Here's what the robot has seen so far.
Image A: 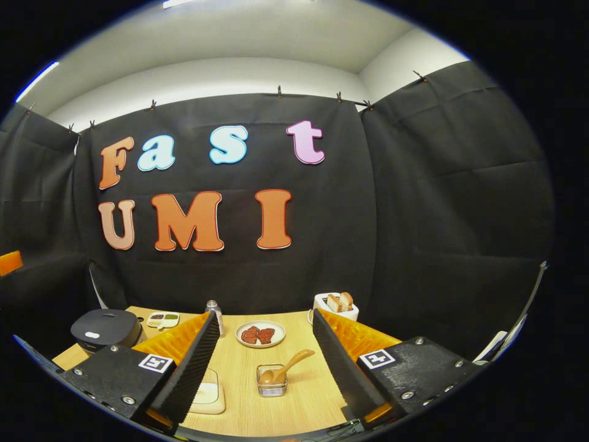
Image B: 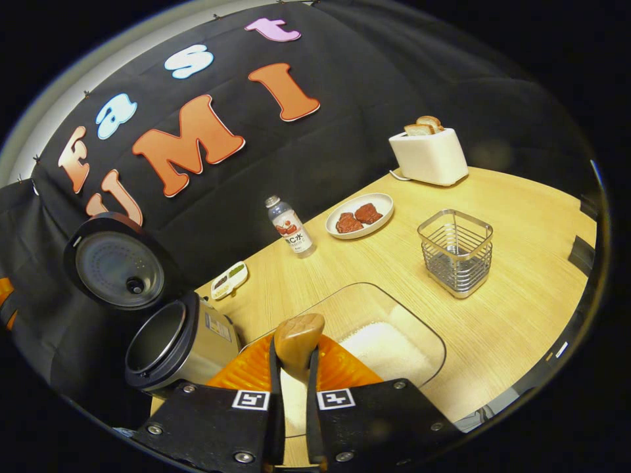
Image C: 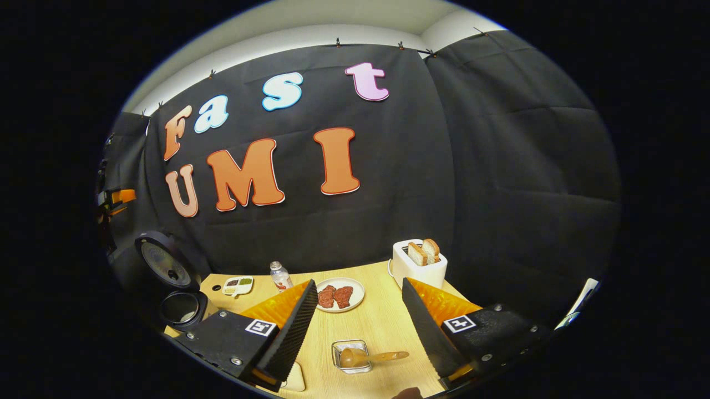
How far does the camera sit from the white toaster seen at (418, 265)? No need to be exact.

43 centimetres

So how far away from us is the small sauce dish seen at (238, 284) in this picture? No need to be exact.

58 centimetres

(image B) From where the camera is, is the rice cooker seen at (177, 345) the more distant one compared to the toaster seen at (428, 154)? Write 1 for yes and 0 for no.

0

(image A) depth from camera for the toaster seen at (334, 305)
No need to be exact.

58 centimetres

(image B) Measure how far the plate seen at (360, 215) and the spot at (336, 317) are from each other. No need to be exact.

32 centimetres

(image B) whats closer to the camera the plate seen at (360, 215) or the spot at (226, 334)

The spot at (226, 334)

